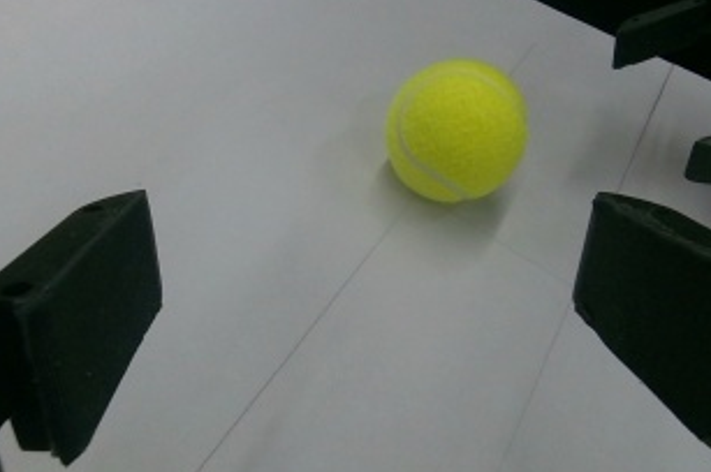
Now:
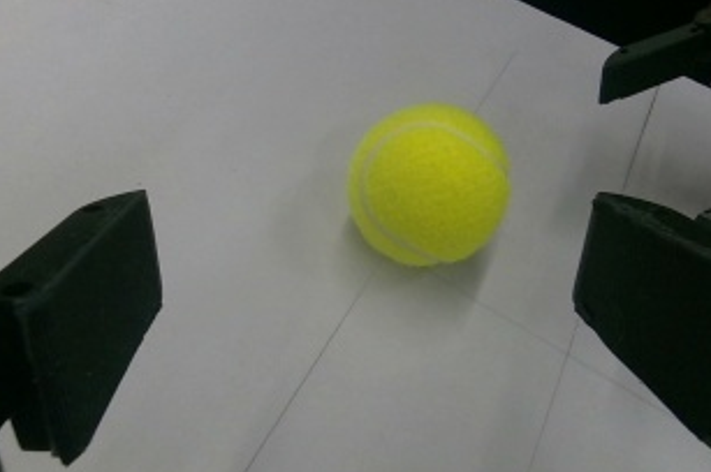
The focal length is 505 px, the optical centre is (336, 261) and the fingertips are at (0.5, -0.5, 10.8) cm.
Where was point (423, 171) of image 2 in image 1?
[453, 107]
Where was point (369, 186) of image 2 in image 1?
[405, 122]
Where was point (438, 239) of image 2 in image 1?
[464, 168]
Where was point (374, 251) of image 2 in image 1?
[405, 188]
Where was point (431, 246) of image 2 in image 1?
[458, 176]
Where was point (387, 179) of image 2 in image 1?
[421, 115]
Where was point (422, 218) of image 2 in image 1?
[451, 148]
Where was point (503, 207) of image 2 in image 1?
[522, 147]
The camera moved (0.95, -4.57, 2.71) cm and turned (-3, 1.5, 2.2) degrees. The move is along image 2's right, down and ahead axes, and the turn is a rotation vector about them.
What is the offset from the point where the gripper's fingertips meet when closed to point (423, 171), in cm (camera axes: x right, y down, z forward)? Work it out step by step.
Match in image 1: (453, 107)
Lens distortion: small
With the camera's turn undone = (453, 107) rotated by (3, -1.5, -2.2) degrees = (435, 74)
Parallax in y = 74 − 171 = -97 px
Pixels from centre = 74 − 261 = -187 px
Depth = (focal length × move down − pixels from centre × move ahead) / parallax = (505 × (-4.57) − (-187) × 2.71) / (-97) = (-2307.85 − (-506.77)) / (-97) = -1801.08 / (-97) = 18.6 cm
Right of the camera = (x − centre x) × depth / focal length = (423 − 336) × 18.6 / 505 = 3.2 cm
Down from the camera = (y − centre y) × depth / focal length = (171 − 261) × 18.6 / 505 = -3.3 cm
From the fingertips = (right, down, depth) − fingertips = (3.2, -3.3, 18.6) − (0.5, -0.5, 10.8) = (2.7, -2.8, 7.8) cm
Would closing now pinch that exact spot? no
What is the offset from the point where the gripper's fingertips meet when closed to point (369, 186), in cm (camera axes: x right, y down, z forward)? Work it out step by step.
Match in image 1: (405, 122)
Lens distortion: small
With the camera's turn undone = (405, 122) rotated by (3, -1.5, -2.2) degrees = (387, 91)
Parallax in y = 91 − 186 = -95 px
Pixels from centre = 91 − 261 = -170 px
Depth = (focal length × move down − pixels from centre × move ahead) / parallax = (505 × (-4.57) − (-170) × 2.71) / (-95) = (-2307.85 − (-460.7)) / (-95) = -1847.15 / (-95) = 19.4 cm
Right of the camera = (x − centre x) × depth / focal length = (369 − 336) × 19.4 / 505 = 1.3 cm
Down from the camera = (y − centre y) × depth / focal length = (186 − 261) × 19.4 / 505 = -2.9 cm
From the fingertips = (right, down, depth) − fingertips = (1.3, -2.9, 19.4) − (0.5, -0.5, 10.8) = (0.8, -2.4, 8.6) cm
Would closing now pinch that exact spot? no
